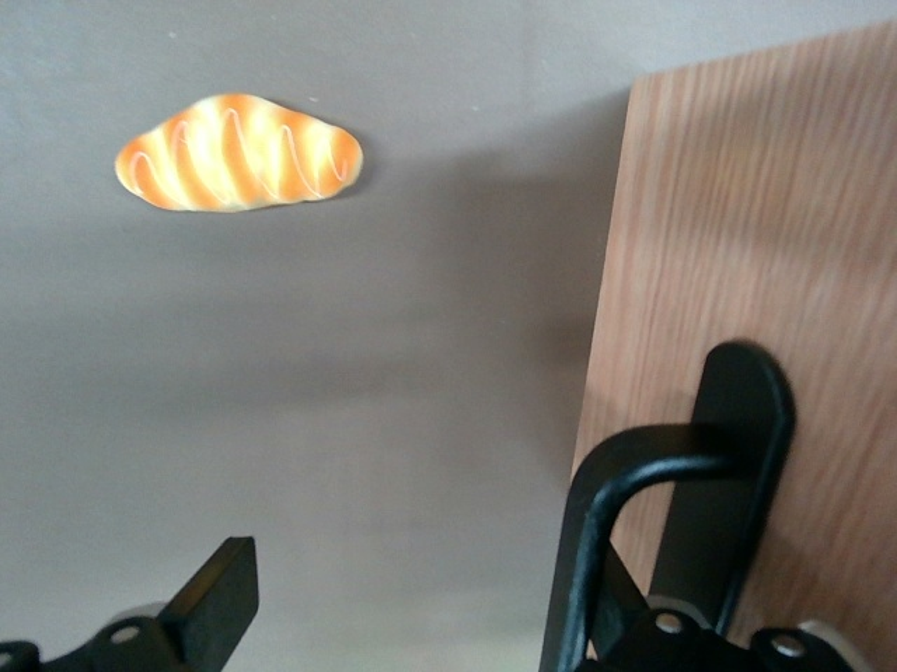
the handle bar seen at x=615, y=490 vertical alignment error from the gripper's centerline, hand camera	up: 25 mm
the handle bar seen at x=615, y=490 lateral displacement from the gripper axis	right: 49 mm
